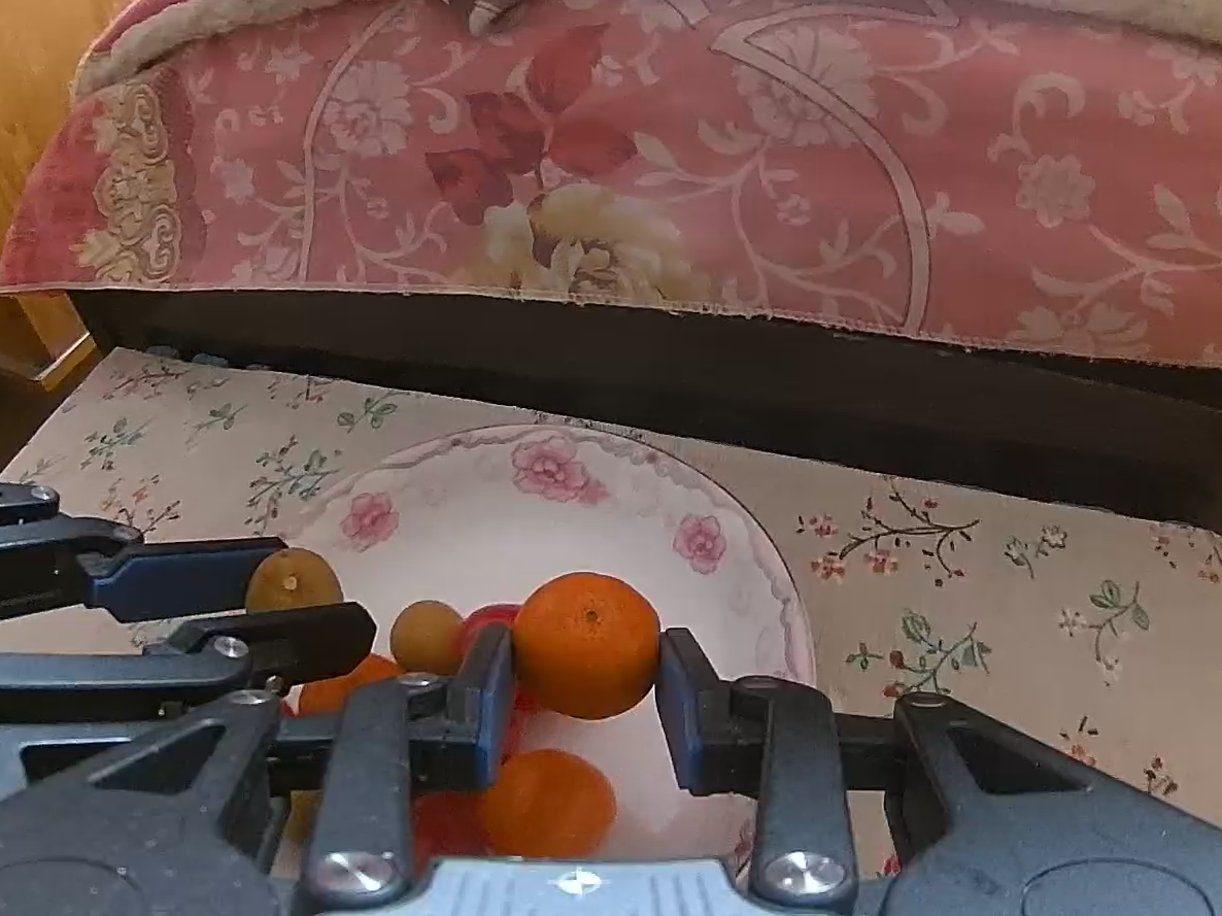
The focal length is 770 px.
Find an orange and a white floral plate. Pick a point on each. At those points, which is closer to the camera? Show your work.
Orange: pixel (584, 636), depth ≈ 13.4 cm
White floral plate: pixel (470, 520), depth ≈ 25.9 cm
Depths: 13.4 < 25.9
Answer: orange
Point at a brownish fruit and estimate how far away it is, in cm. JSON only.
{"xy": [293, 576], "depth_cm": 17.4}
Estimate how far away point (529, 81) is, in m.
0.235
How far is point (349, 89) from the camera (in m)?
0.264
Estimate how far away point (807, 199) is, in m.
0.215
